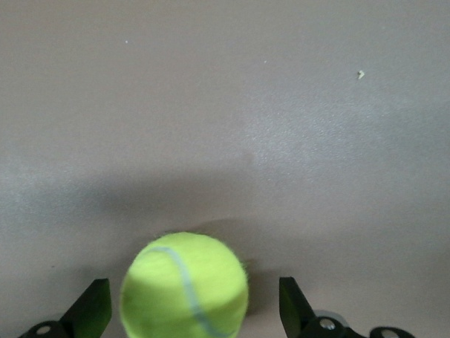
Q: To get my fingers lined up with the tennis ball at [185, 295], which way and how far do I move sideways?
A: From here, 0.4 centimeters left.
